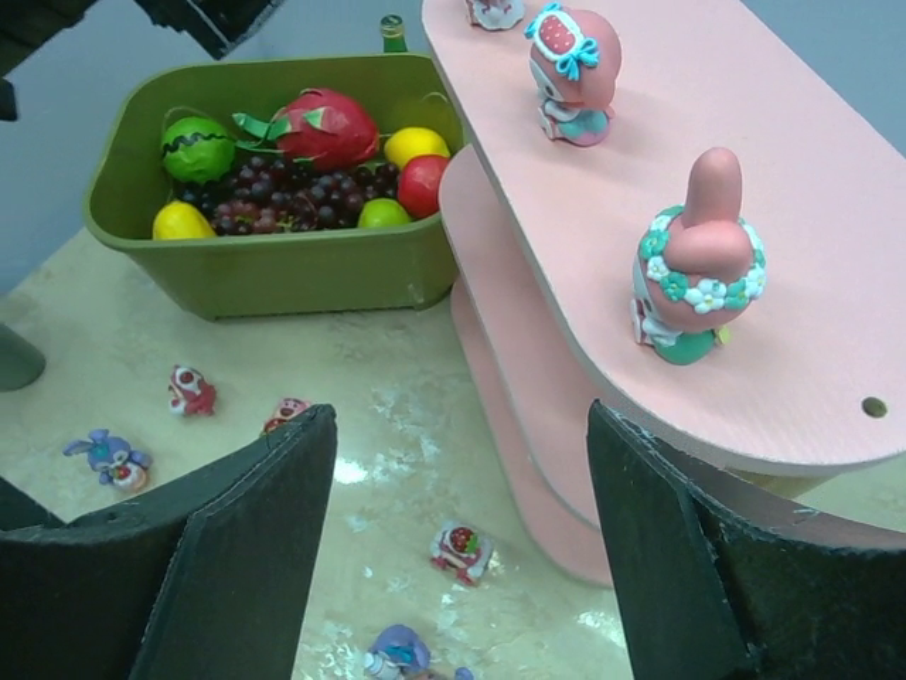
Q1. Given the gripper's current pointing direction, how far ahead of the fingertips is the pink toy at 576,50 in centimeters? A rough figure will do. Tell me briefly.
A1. The pink toy at 576,50: 16 centimetres.

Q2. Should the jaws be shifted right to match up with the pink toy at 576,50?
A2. yes

